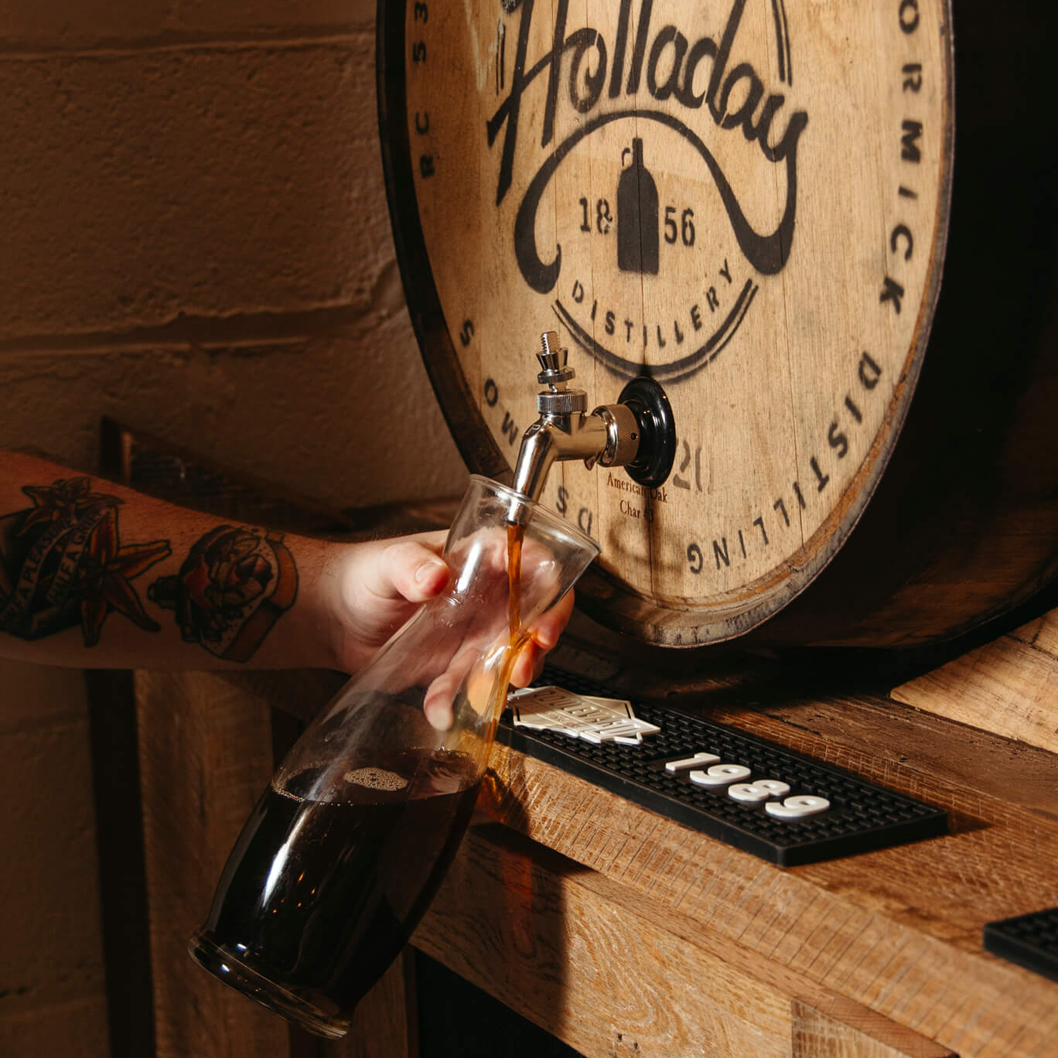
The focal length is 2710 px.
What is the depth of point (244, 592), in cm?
152.7
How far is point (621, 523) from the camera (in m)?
1.428
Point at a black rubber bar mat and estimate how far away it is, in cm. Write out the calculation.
Pixel: (722, 807)
Edges: (504, 721), (941, 832)
Size in pixels = sqrt((941 - 504)^2 + (832 - 721)^2) = 451 px
Actual size: about 20.3 cm
Distance = focal length * actual size / size in pixels = 2710 * 20.3 / 451 = 122.0 cm
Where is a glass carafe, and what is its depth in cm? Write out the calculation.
Pixel: (385, 777)
Edges: (257, 1000), (537, 510)
Size in pixels = sqrt((537 - 257)^2 + (1000 - 510)^2) = 564 px
Actual size: about 26.5 cm
Distance = focal length * actual size / size in pixels = 2710 * 26.5 / 564 = 127.3 cm
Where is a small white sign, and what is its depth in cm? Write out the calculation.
Pixel: (578, 715)
Edges: (510, 702), (657, 731)
Size in pixels = sqrt((657 - 510)^2 + (731 - 702)^2) = 150 px
Actual size: about 7.5 cm
Distance = focal length * actual size / size in pixels = 2710 * 7.5 / 150 = 135.5 cm
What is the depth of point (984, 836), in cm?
116.6
